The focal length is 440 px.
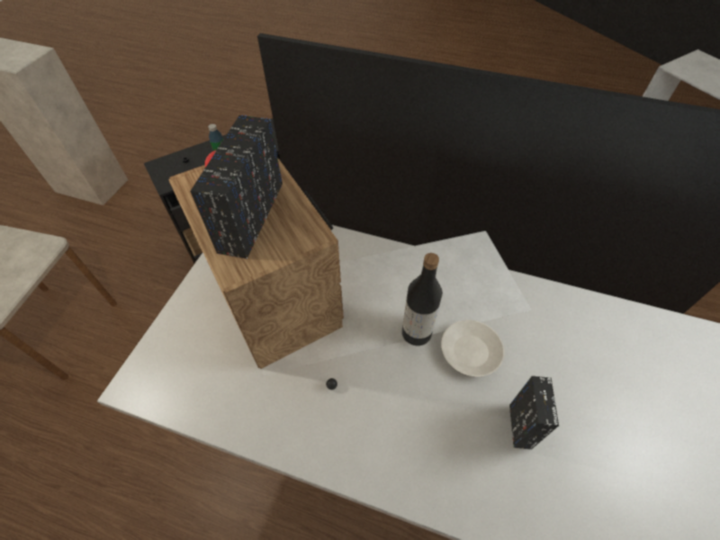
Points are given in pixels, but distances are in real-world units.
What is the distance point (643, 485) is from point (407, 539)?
90.7 centimetres

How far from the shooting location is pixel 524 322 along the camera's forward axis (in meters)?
1.117

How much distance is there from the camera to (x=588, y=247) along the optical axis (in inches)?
57.28

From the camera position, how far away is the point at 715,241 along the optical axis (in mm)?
1283

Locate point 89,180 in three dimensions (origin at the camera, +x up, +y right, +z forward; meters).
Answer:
(0.485, -1.464, 2.370)

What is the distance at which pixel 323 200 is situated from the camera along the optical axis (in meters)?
1.709

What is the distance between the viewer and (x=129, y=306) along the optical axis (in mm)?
2101

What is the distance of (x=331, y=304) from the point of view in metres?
1.003

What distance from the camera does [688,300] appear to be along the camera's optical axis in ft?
4.889

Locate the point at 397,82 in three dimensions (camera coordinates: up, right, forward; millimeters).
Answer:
(525, 105, 1225)

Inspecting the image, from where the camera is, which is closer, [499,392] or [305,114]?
[499,392]

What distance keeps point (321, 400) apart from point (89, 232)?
79.63 inches

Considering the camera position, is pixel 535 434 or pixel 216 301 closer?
pixel 535 434

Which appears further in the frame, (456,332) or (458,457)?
(456,332)

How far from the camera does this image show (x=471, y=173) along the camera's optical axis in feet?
4.529

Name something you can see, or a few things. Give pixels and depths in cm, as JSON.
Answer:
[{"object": "bottle", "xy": [422, 303], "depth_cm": 92.8}, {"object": "box", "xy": [238, 186], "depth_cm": 73.6}, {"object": "plate", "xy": [472, 347], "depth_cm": 107.1}]

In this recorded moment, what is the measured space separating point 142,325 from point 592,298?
1.860m

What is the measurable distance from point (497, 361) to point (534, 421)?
0.222 metres
